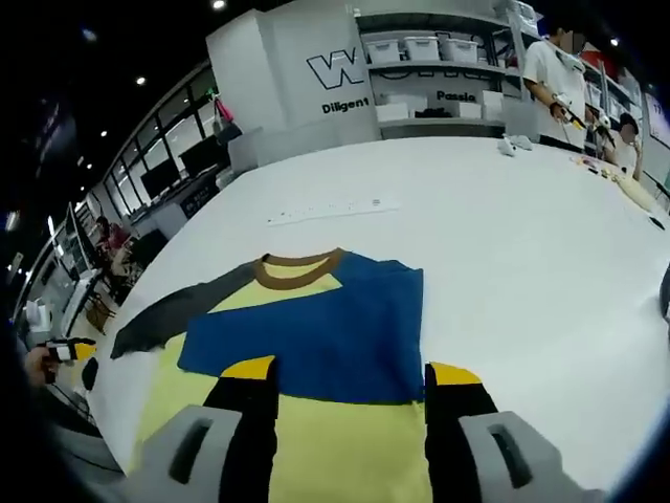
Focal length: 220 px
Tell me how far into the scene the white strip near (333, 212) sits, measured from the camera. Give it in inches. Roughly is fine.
Maybe 16 in.

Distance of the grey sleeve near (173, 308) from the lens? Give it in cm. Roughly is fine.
29 cm.

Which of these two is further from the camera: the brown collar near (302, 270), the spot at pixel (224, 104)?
The more distant is the spot at pixel (224, 104).

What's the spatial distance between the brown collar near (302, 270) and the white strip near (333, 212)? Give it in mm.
It comes to 162 mm.

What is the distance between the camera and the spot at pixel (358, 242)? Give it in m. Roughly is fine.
Close to 0.33 m.

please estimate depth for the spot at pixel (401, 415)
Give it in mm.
The depth is 144 mm.

